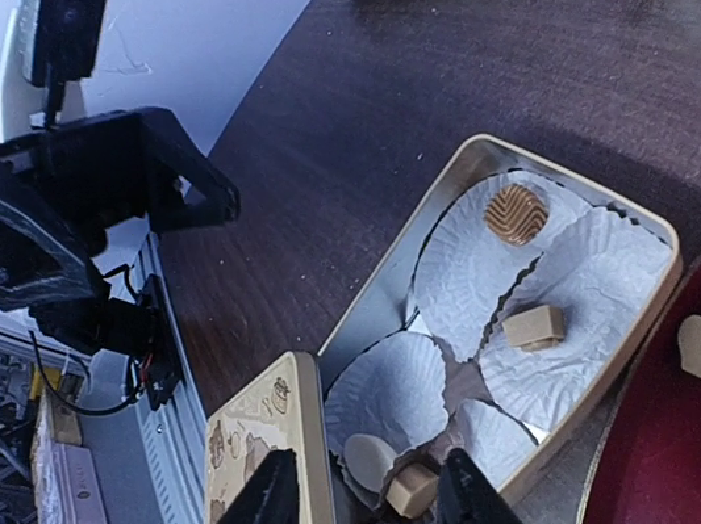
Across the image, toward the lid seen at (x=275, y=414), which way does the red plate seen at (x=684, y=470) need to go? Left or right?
left
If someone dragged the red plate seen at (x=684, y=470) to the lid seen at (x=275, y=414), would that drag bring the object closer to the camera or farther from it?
farther
